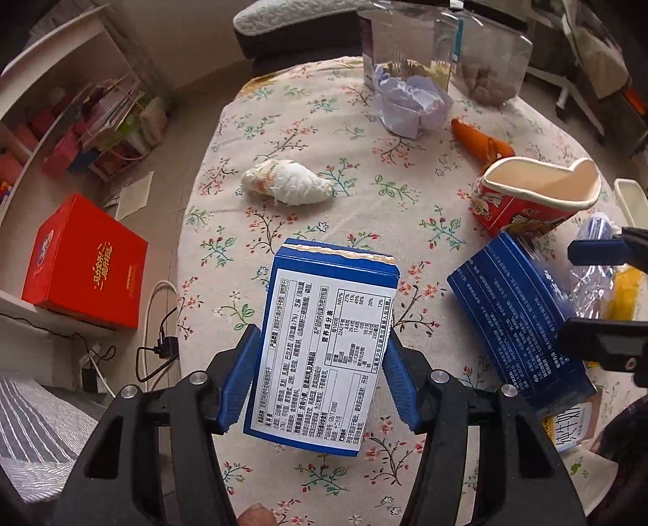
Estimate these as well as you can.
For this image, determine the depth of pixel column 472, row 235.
7.2 inches

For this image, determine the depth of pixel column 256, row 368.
4.1 inches

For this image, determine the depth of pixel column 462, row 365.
5.9 inches

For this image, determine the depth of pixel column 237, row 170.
9.9 inches

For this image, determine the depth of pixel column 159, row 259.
22.2 inches

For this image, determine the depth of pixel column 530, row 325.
4.0 inches

